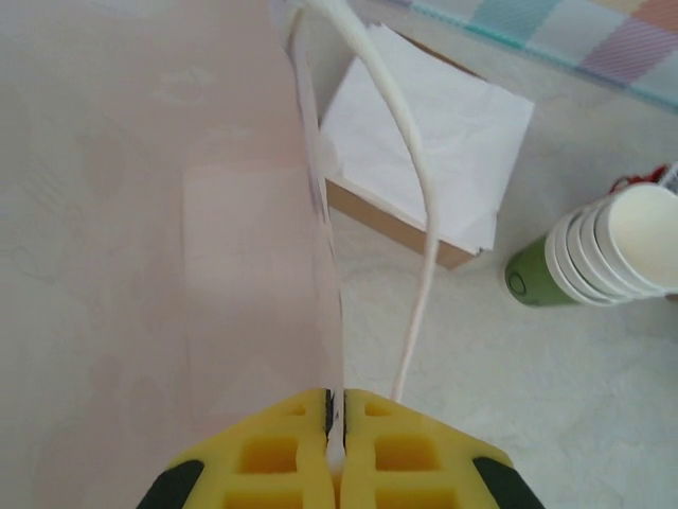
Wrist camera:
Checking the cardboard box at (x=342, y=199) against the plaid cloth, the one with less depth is the cardboard box.
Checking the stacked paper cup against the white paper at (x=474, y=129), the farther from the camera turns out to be the white paper.
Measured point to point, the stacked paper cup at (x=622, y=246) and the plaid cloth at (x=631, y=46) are 40.5 centimetres apart.
